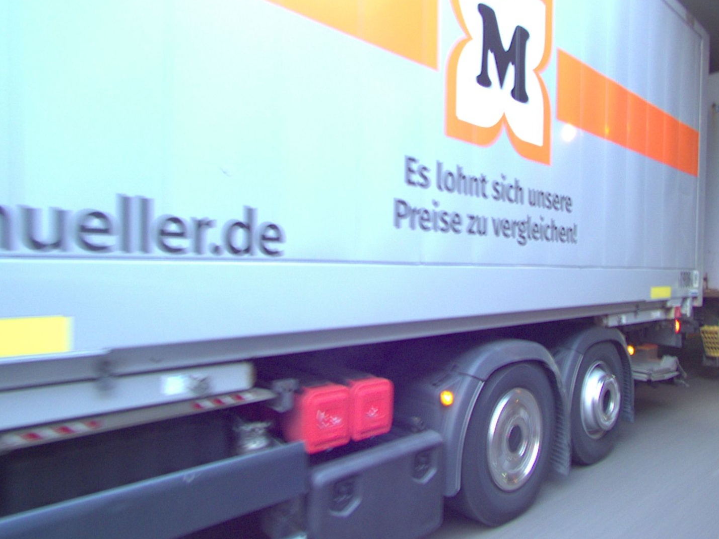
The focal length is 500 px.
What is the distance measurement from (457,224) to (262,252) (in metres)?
1.08

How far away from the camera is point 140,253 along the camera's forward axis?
1.39 metres

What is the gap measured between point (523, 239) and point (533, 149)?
1.74ft

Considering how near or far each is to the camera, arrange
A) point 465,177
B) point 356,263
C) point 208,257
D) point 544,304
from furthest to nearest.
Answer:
point 544,304 → point 465,177 → point 356,263 → point 208,257

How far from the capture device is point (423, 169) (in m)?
2.37

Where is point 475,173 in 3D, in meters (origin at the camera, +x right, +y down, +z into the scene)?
(0.61, -0.49, 2.66)

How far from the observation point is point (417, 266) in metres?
2.32

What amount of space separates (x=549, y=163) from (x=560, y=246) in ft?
1.67

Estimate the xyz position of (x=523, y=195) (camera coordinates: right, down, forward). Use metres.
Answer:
(0.90, -0.39, 2.75)

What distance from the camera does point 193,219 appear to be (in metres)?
1.54

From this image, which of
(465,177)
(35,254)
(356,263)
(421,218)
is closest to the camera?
(35,254)

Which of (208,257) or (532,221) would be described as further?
(532,221)

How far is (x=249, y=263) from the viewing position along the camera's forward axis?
1.70m

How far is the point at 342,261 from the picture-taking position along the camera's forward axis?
1907mm

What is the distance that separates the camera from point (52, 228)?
4.46ft

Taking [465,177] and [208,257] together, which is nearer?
[208,257]

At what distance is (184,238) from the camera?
141 centimetres

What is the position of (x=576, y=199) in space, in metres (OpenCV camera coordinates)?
(1.45, -0.45, 3.35)

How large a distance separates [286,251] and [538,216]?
1.89m

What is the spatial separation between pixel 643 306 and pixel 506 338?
3.90ft

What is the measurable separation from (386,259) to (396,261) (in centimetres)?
5

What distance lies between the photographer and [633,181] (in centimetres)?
399

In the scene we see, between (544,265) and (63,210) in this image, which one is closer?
(63,210)
